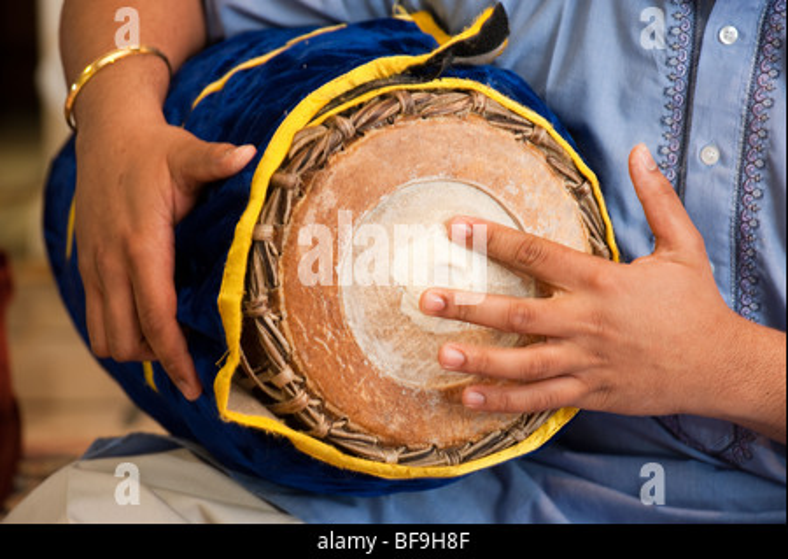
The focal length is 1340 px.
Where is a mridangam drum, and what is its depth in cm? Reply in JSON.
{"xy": [351, 249], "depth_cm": 62.3}
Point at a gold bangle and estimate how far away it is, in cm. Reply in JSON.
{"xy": [98, 69], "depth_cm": 75.9}
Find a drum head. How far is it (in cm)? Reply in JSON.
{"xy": [387, 260], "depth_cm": 62.3}
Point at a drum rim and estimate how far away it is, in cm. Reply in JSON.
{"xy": [279, 339], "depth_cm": 62.3}
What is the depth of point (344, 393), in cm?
63.2
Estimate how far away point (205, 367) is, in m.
0.660
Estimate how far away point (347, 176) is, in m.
0.628
